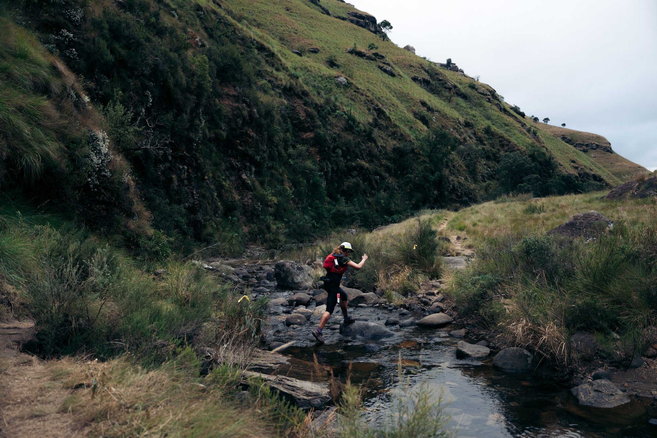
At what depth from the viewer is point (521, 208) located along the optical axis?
20.1 m

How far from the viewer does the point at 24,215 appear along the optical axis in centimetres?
710

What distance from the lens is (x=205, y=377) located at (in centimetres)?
367

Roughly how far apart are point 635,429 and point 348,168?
34388 mm

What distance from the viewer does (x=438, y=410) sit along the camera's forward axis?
122 inches

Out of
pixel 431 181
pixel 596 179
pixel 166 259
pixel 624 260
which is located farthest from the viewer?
pixel 596 179

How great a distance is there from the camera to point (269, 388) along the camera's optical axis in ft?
12.4

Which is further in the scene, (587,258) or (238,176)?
(238,176)

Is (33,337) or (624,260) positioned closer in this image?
(33,337)

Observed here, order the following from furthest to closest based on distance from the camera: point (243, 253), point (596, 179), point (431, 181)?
point (596, 179) > point (431, 181) > point (243, 253)

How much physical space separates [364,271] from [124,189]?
7.72 m

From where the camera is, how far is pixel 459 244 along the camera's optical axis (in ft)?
53.5

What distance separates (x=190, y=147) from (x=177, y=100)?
99.9 inches

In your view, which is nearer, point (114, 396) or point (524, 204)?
point (114, 396)

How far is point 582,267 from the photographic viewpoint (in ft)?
21.7

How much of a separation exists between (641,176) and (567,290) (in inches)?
565

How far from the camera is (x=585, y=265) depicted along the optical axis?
6.66 meters

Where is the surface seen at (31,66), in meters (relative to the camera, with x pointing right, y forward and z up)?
(-7.66, 9.57, 3.94)

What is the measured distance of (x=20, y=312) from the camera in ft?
14.9

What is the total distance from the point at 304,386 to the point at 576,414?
3.34 m

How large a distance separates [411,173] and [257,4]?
1587 inches

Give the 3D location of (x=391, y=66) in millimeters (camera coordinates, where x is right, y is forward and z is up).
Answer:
(10968, 64688, 26576)

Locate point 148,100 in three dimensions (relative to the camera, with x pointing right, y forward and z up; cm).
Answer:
(-879, 1811, 580)
